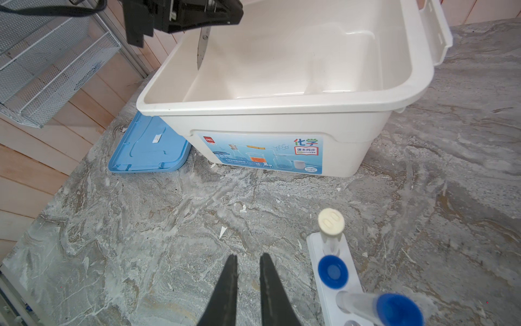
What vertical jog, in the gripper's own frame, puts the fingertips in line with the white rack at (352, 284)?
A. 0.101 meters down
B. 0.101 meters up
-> A. 0.101 meters down
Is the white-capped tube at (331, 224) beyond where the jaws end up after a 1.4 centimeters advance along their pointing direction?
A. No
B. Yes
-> B. Yes
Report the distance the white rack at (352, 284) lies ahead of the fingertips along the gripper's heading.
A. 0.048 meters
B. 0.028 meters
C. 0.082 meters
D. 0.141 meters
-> A. 0.048 meters
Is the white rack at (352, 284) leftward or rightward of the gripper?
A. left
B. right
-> B. right
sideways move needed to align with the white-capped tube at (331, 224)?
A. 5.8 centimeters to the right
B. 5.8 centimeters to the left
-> A. 5.8 centimeters to the right
